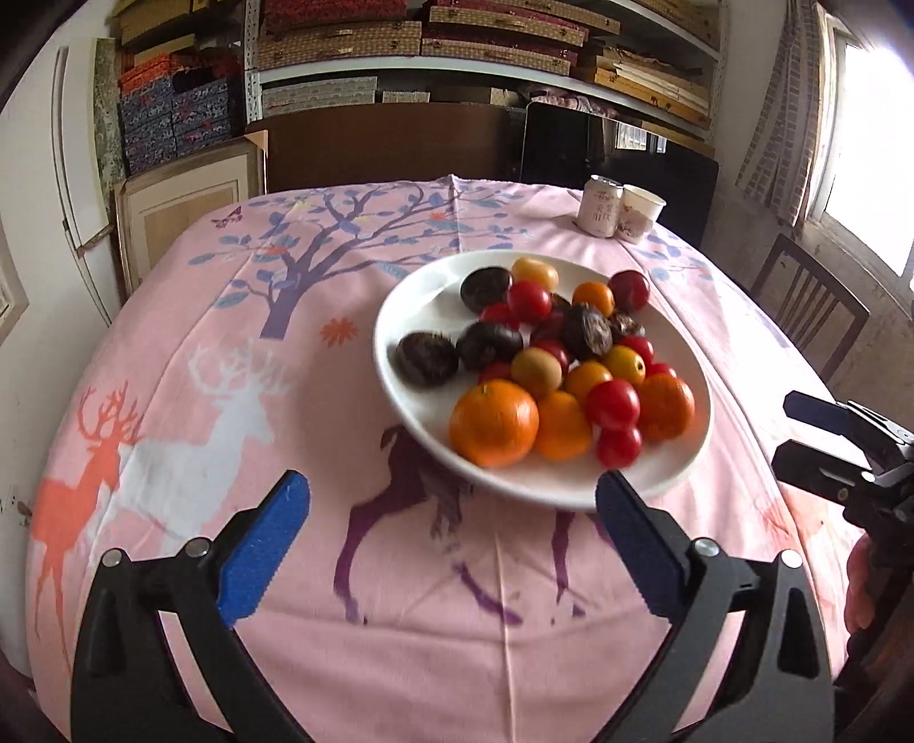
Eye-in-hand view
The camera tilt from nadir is 44°.
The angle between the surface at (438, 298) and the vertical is 55°.
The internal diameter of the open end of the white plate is 232 millimeters.
